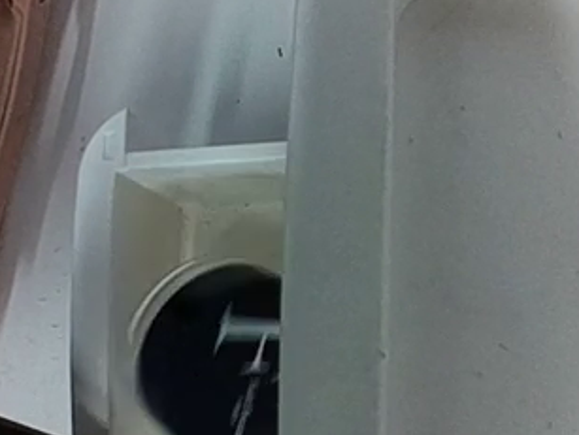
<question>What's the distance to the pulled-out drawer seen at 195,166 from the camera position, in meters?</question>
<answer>0.203 meters</answer>
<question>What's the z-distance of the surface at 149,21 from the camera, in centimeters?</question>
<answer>37.4 centimeters</answer>
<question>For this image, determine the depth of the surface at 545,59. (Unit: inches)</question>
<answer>4.4 inches</answer>
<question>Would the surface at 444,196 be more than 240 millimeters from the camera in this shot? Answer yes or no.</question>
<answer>No</answer>
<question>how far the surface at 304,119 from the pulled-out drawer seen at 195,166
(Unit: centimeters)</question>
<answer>11.3 centimeters</answer>
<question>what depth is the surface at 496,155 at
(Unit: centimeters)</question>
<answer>11.2 centimeters</answer>
